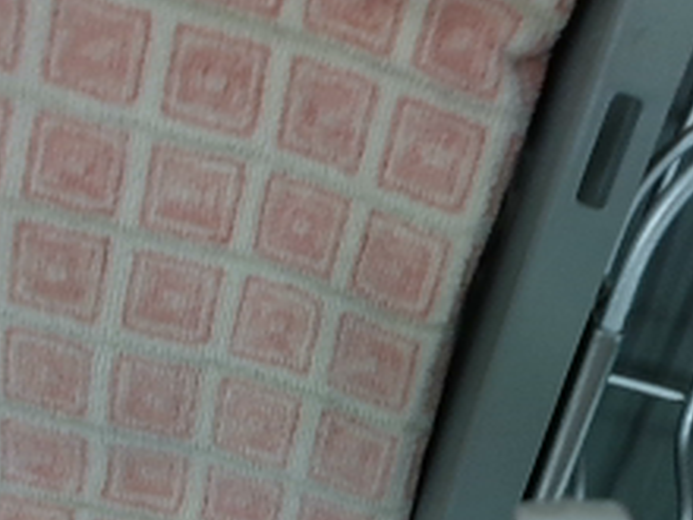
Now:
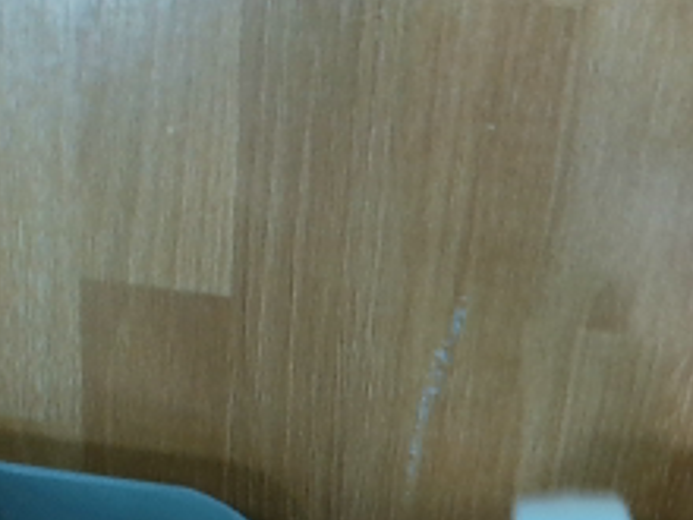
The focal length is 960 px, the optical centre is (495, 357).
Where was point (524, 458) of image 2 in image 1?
out of view
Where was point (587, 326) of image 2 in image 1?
out of view
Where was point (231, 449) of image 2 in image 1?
out of view
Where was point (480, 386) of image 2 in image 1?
out of view
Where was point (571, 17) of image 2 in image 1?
out of view
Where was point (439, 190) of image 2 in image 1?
out of view
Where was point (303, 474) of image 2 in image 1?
out of view
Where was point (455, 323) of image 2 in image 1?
out of view
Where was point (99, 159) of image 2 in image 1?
out of view
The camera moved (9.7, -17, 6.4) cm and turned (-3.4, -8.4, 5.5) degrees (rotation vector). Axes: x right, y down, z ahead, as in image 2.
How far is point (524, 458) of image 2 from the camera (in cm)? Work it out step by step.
In image 1: out of view, so can't triangulate
Estimated depth ≈ 19.0 cm
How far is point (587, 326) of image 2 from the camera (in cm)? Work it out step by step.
In image 1: out of view, so can't triangulate
Estimated depth ≈ 17.9 cm
